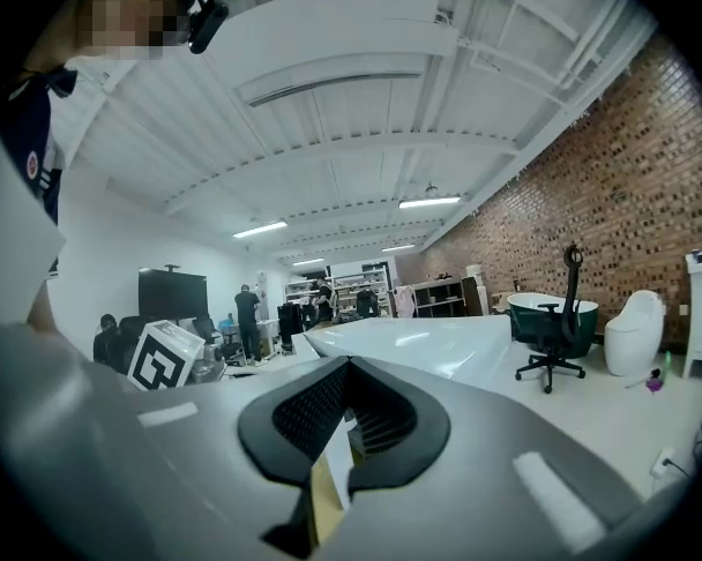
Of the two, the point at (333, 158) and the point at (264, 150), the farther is the point at (333, 158).
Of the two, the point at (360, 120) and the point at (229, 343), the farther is the point at (229, 343).
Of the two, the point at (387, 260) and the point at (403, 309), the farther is the point at (387, 260).
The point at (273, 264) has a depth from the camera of 4.91 m.
